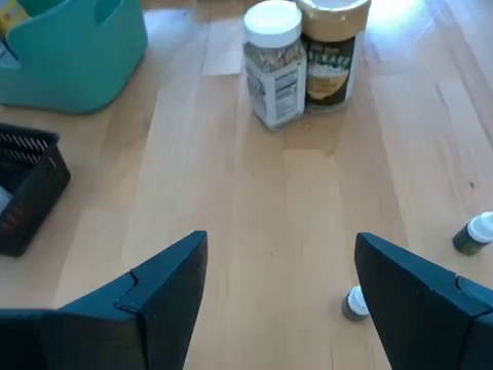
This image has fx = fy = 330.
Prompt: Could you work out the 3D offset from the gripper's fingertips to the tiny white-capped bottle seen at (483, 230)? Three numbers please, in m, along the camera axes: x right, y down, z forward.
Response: (0.150, 0.010, 0.116)

